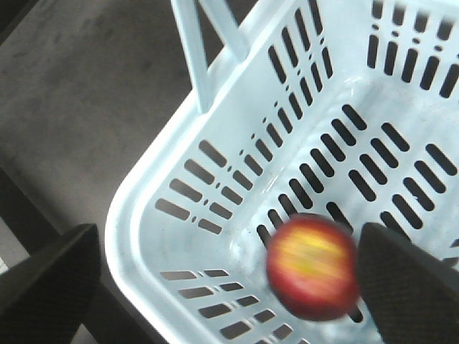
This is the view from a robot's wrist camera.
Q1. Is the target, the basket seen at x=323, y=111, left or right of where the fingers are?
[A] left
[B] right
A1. [B]

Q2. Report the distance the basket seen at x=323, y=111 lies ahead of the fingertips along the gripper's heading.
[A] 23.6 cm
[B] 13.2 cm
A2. [A]

